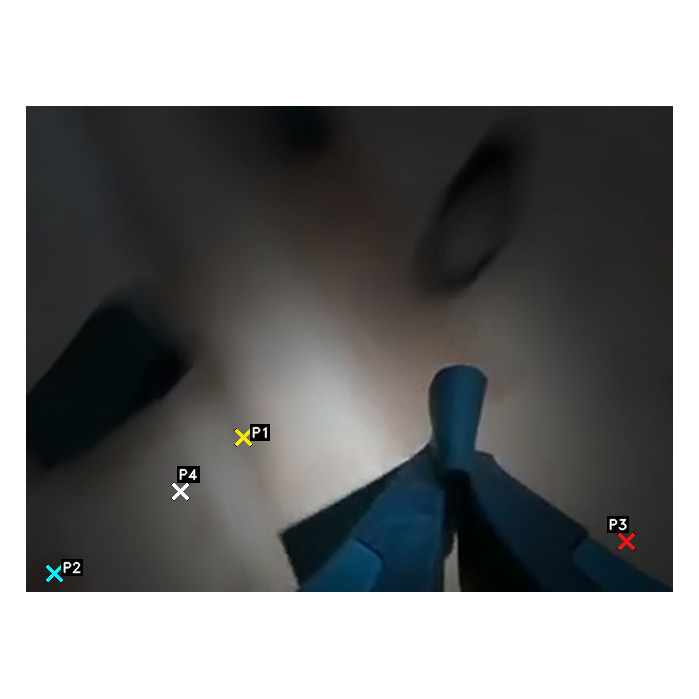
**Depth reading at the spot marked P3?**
177 millimeters

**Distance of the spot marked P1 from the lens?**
199 millimeters

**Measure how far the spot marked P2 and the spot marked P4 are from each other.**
42 millimeters

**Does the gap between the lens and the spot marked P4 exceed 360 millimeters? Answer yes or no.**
no

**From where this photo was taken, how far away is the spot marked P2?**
191 millimeters

